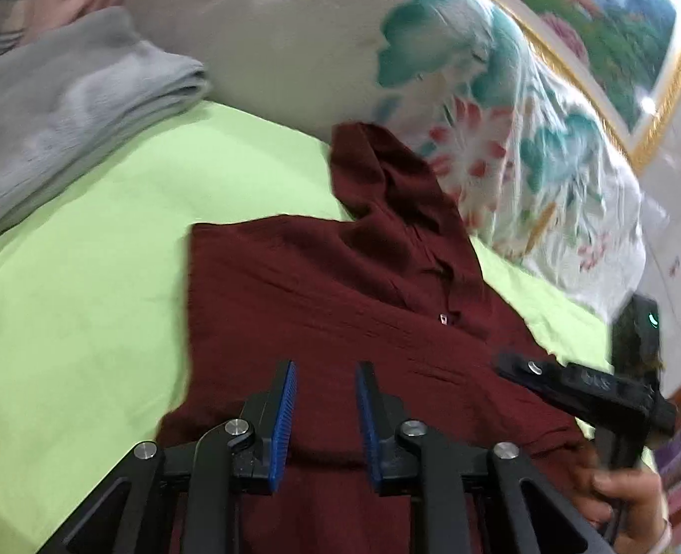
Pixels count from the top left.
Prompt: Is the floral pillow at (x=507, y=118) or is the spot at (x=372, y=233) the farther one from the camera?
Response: Ranking the floral pillow at (x=507, y=118) and the spot at (x=372, y=233) by depth, the farther comes out as the floral pillow at (x=507, y=118).

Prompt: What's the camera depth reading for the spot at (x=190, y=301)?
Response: Measured from the camera, the spot at (x=190, y=301) is 18.1 cm away.

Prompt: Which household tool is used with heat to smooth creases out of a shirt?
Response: An iron

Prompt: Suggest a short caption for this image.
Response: Maroon garment on a green sheet

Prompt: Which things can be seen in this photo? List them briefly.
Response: Maroon garment, green sheet, grey folded cloth, floral pillow, grippers, hand

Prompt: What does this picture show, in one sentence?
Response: A maroon garment lies on a light green sheet in front of black gripper jaws, with a folded grey cloth and a floral pillow nearby.

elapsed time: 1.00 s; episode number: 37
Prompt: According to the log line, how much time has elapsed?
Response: The elapsed time is 1.00 s.

